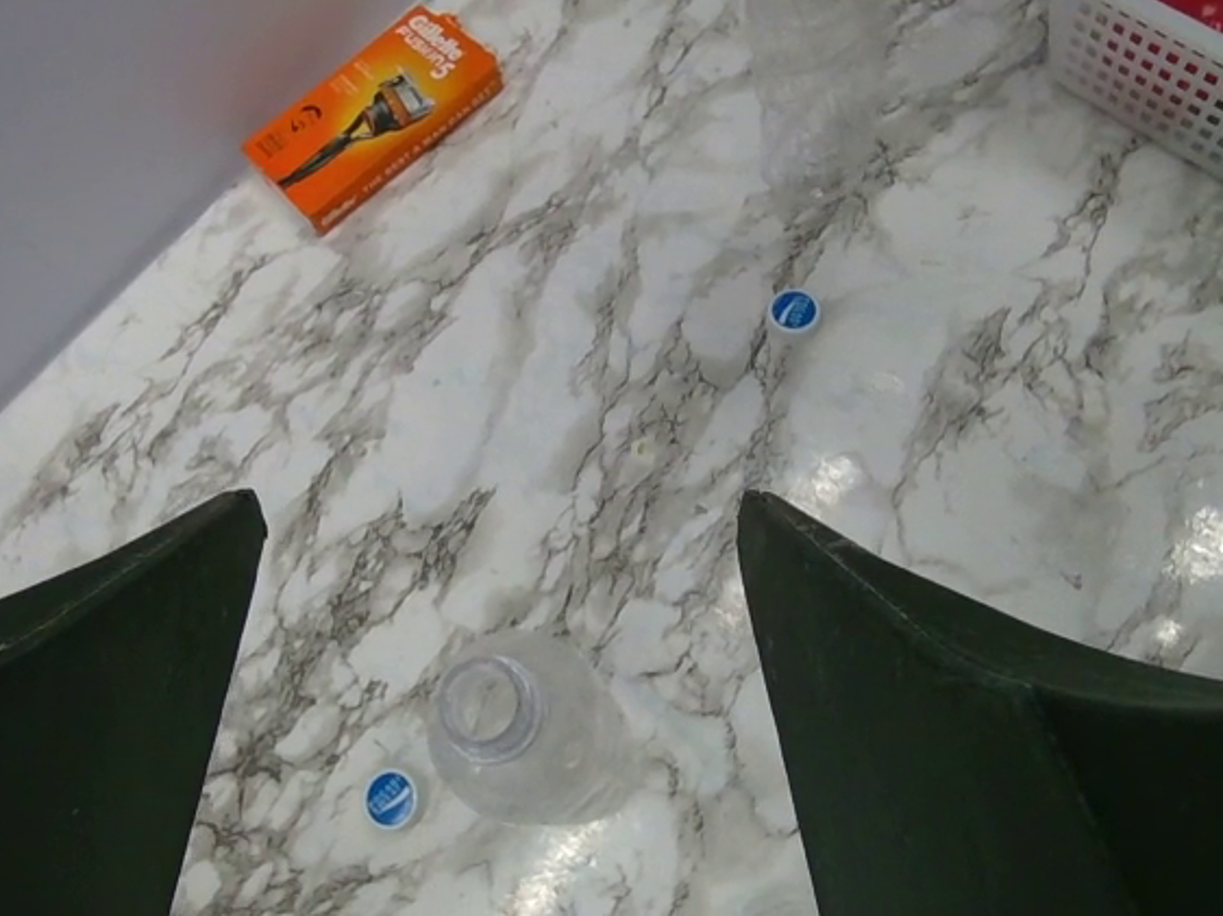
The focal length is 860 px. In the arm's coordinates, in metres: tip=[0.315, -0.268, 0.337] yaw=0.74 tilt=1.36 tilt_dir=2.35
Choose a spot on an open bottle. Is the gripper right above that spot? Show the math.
Open bottle: pixel (501, 734)
Where the gripper would land: (650, 726)
Error right in the picture ≈ -0.027 m
Error up in the picture ≈ -0.023 m
Picture right, in the arm's axes = (cos(yaw), sin(yaw)) = (cos(0.74), sin(0.74)) = (0.738, 0.674)
Picture up, in the arm's axes = (-sin(yaw), cos(yaw)) = (-0.674, 0.738)
Move = error right × picture right + error up × picture up = -0.027 × (0.738, 0.674) + (-0.023) × (-0.674, 0.738) = (-0.004, -0.035) m
New position = tip + move = (0.315, -0.268) + (-0.004, -0.035) = (0.311, -0.303) m
Length of the move = √((-0.004)² + (-0.035)²) = 0.035 m
Lined up (within 0.02 m)? 0.035 ≥ 0.02, so no
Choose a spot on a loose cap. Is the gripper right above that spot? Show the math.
Loose cap: pixel (390, 797)
Where the gripper would land: (650, 726)
Error right in the picture ≈ -0.130 m
Error up in the picture ≈ -0.031 m
Picture right, in the arm's axes = (cos(yaw), sin(yaw)) = (cos(0.74), sin(0.74)) = (0.738, 0.674)
Picture up, in the arm's axes = (-sin(yaw), cos(yaw)) = (-0.674, 0.738)
Move = error right × picture right + error up × picture up = -0.130 × (0.738, 0.674) + (-0.031) × (-0.674, 0.738) = (-0.075, -0.110) m
New position = tip + move = (0.315, -0.268) + (-0.075, -0.110) = (0.240, -0.378) m
Length of the move = √((-0.075)² + (-0.110)²) = 0.133 m
Lined up (within 0.02 m)? 0.133 ≥ 0.02, so no
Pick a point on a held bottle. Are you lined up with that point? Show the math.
Held bottle: pixel (821, 70)
Where the gripper would land: (650, 726)
Error right in the picture ≈ 0.119 m
Error up in the picture ≈ 0.299 m
Picture right, in the arm's axes = (cos(yaw), sin(yaw)) = (cos(0.74), sin(0.74)) = (0.738, 0.674)
Picture up, in the arm's axes = (-sin(yaw), cos(yaw)) = (-0.674, 0.738)
Move = error right × picture right + error up × picture up = 0.119 × (0.738, 0.674) + 0.299 × (-0.674, 0.738) = (-0.114, 0.301) m
New position = tip + move = (0.315, -0.268) + (-0.114, 0.301) = (0.201, 0.033) m
Length of the move = √((-0.114)² + 0.301²) = 0.322 m
Lined up (within 0.02 m)? 0.322 ≥ 0.02, so no
